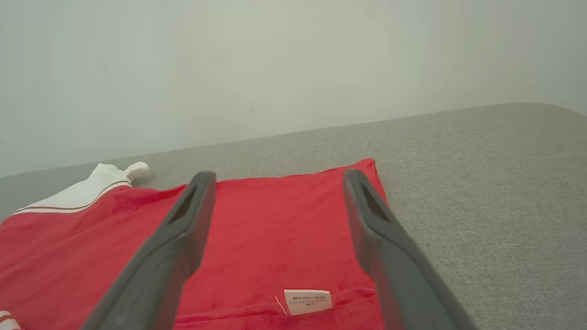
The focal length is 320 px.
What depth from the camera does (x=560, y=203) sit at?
25.7 cm

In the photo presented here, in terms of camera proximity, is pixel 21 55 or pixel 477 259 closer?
pixel 477 259

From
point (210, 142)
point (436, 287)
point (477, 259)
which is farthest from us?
point (210, 142)

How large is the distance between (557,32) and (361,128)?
1.363ft

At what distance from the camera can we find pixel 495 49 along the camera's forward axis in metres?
0.561

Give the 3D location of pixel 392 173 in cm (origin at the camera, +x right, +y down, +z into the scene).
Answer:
(10.2, 0.9, 32.7)

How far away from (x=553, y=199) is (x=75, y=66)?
2.495 feet

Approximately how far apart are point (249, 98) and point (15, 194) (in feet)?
1.313

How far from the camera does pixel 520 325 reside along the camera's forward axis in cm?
18.1

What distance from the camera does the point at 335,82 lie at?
600 mm

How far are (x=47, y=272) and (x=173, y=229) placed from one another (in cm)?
28.0

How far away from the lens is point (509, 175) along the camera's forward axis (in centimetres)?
29.9

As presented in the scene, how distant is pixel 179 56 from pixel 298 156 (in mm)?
351

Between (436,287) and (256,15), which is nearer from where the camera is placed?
(436,287)

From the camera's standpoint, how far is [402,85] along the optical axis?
1.959 feet

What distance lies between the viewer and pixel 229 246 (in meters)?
0.268

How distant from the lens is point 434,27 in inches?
21.68

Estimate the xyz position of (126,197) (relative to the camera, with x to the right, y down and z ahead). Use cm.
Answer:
(-17.6, 3.4, 33.5)

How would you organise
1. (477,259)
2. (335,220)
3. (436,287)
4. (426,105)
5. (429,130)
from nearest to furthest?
(436,287) → (477,259) → (335,220) → (429,130) → (426,105)

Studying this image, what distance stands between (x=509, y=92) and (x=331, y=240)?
541mm

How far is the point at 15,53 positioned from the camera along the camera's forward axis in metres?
0.604

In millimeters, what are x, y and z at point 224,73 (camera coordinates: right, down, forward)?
(-130, -173, 603)

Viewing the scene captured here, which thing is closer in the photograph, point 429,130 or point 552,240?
point 552,240
